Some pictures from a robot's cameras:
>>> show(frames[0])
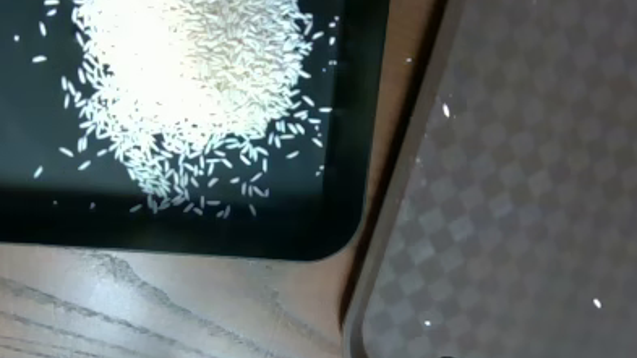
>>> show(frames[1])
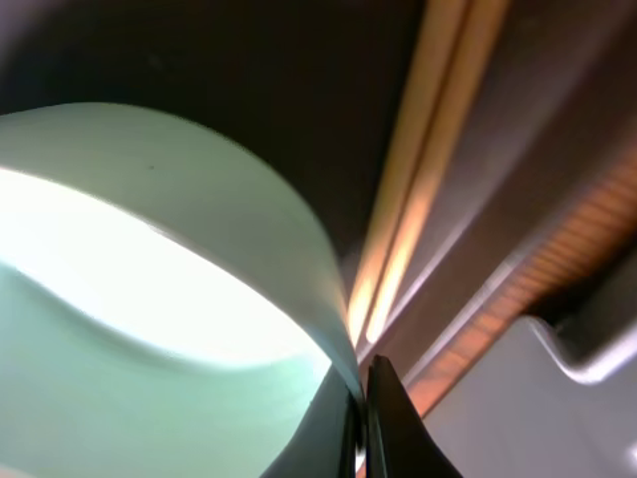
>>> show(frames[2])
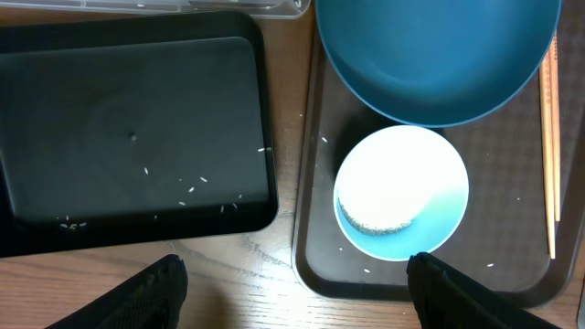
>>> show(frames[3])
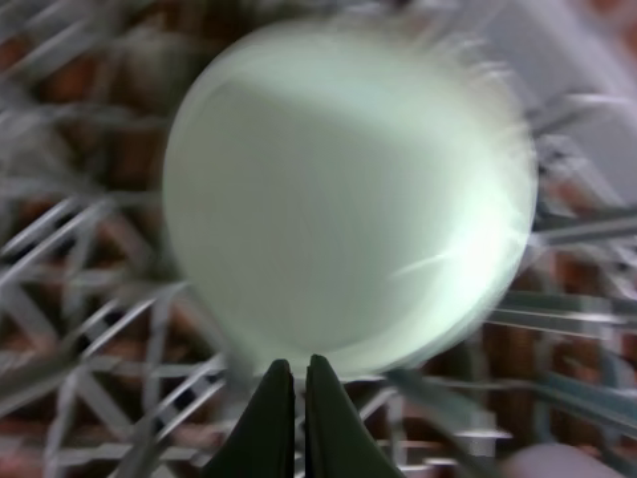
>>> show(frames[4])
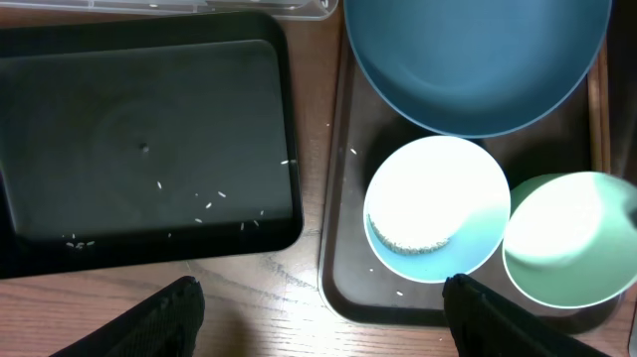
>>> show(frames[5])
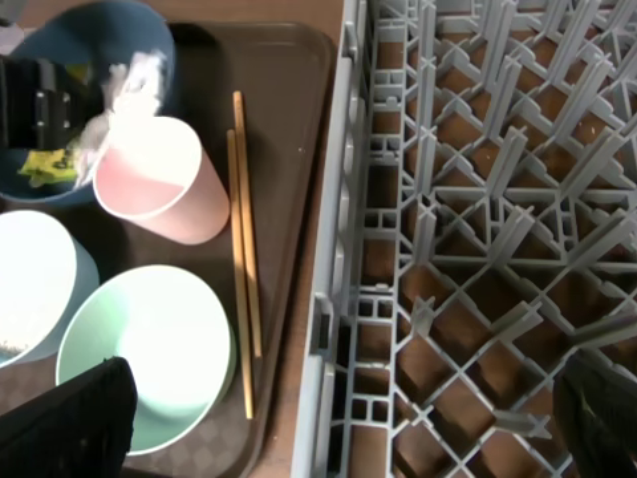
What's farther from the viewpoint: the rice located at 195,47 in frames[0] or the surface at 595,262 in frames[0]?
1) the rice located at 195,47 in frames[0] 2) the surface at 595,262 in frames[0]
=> 2) the surface at 595,262 in frames[0]
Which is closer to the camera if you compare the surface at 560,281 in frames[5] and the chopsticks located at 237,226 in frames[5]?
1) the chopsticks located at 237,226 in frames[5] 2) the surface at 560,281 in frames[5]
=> 2) the surface at 560,281 in frames[5]
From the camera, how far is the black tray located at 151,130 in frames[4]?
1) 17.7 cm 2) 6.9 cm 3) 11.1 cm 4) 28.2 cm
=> 4) 28.2 cm
